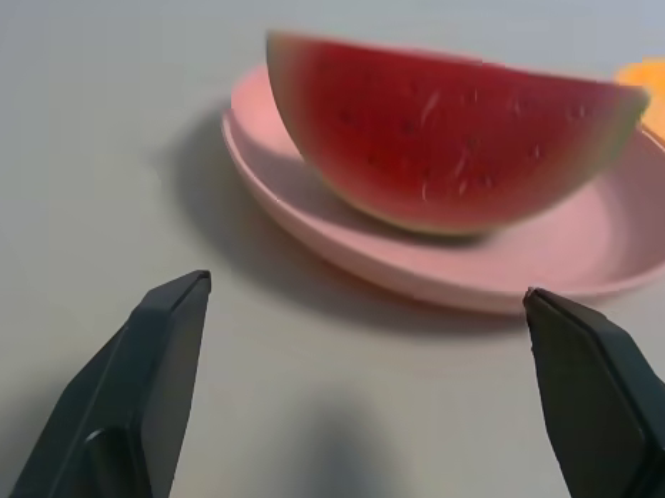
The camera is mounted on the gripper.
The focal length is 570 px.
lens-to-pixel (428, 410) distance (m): 0.163
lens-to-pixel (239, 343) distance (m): 0.173
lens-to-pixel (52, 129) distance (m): 0.257
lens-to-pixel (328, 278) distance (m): 0.203
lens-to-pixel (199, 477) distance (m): 0.138
